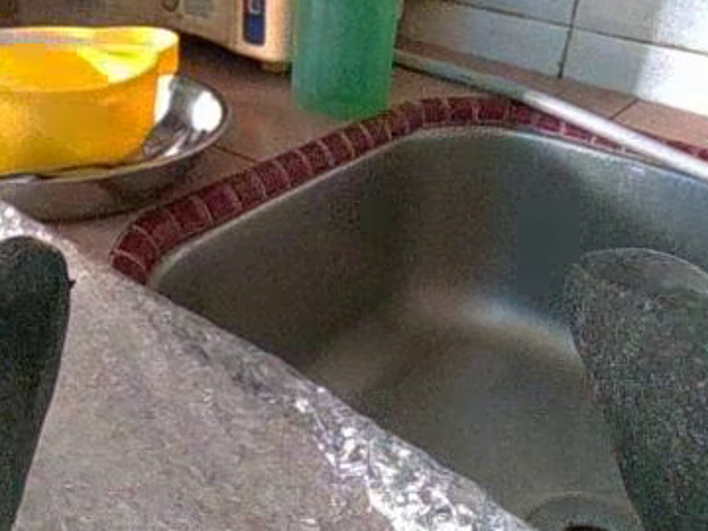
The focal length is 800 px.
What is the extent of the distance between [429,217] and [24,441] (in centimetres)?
44.2

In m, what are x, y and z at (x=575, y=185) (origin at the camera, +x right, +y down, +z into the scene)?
(0.132, -0.049, 0.494)

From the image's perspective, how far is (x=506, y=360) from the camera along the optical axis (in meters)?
0.53

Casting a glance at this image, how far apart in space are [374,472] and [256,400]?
39 millimetres

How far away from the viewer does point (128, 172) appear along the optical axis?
0.33 meters

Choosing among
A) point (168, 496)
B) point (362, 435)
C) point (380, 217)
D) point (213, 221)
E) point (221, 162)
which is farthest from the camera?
point (380, 217)

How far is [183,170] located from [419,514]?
0.714 ft

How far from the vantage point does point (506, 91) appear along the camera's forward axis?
51.5 cm

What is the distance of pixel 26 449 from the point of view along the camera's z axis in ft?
0.27

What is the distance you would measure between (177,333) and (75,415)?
0.144ft

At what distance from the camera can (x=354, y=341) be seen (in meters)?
0.50

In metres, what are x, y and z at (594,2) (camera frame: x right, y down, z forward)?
(0.159, -0.175, 0.537)

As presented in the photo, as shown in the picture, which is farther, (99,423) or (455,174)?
(455,174)

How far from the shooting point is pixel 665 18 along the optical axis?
0.52 m

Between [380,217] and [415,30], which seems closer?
[380,217]

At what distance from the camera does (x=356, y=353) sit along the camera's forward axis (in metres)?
0.50

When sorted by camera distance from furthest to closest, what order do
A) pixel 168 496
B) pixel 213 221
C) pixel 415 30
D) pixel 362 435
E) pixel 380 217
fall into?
pixel 415 30 → pixel 380 217 → pixel 213 221 → pixel 362 435 → pixel 168 496

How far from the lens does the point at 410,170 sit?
490mm

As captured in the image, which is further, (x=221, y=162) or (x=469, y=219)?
(x=469, y=219)

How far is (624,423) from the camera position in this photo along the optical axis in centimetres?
9.2

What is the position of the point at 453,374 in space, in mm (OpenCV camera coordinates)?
(62, 69, 519)

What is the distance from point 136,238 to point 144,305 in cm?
8.9

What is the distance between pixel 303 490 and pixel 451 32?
479 millimetres
